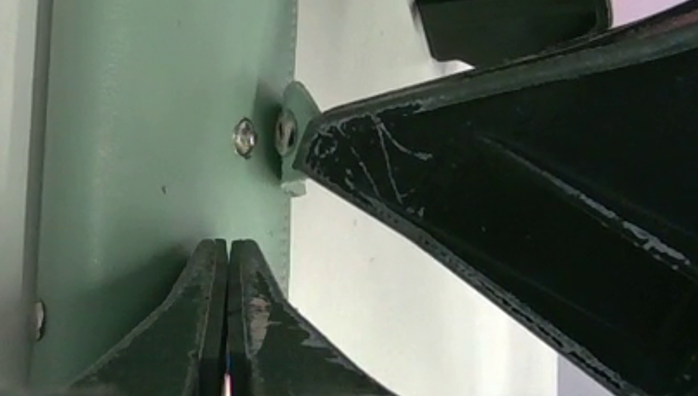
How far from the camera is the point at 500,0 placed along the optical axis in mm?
316

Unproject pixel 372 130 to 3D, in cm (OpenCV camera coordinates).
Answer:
(0.4, -1.3, 14.6)

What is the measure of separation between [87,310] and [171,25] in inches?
2.19

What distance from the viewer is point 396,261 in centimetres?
30.4

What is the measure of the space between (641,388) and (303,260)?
0.115 meters

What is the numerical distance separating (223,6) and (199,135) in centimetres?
2.9

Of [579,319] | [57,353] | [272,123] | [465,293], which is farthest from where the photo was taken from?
[465,293]

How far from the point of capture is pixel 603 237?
13.7cm

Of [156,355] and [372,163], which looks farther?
[372,163]

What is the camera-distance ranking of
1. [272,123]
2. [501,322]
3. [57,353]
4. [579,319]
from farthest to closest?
[501,322] → [272,123] → [579,319] → [57,353]

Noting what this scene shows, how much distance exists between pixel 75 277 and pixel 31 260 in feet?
0.035

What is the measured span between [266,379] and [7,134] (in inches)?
2.74

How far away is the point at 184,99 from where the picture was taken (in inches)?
5.59

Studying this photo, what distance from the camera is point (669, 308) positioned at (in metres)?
0.135

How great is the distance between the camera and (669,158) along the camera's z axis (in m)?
0.132

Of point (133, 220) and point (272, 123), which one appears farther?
point (272, 123)

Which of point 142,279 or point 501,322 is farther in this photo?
point 501,322

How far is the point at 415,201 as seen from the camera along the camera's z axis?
14.7 cm

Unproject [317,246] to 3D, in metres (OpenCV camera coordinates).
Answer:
(-0.011, 0.015, 0.237)

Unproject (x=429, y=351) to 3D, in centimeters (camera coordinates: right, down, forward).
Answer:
(3.4, 6.8, 34.4)

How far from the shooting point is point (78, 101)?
123mm

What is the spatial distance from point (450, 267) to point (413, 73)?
0.200 meters

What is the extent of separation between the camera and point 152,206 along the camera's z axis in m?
0.134
